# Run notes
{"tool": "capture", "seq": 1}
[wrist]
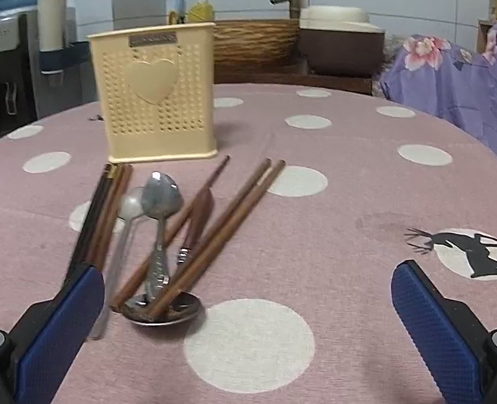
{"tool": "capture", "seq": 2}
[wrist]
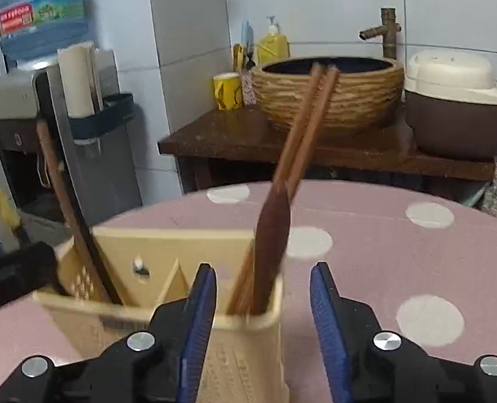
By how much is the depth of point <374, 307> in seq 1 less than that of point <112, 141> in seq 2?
77.2 centimeters.
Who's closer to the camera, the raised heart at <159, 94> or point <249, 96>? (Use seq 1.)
The raised heart at <159, 94>.
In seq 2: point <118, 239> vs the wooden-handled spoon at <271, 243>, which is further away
Point <118, 239>.
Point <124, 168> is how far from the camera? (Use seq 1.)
39.4 centimeters.
